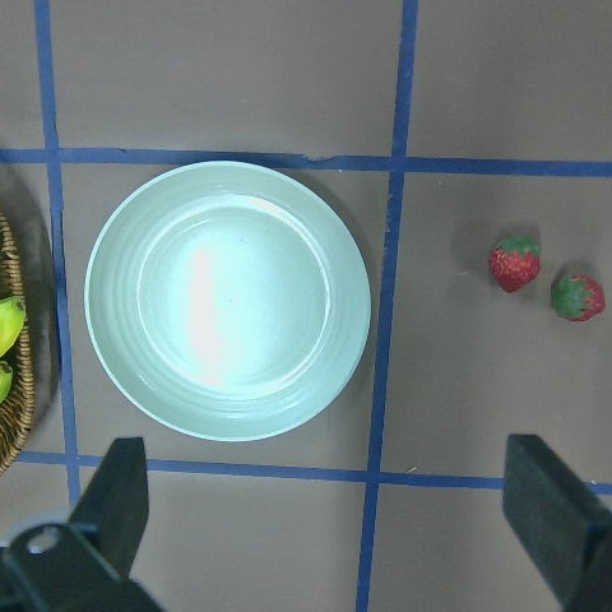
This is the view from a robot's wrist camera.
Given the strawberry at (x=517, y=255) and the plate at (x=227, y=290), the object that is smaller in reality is the strawberry.
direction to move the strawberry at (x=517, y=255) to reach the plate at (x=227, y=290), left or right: left
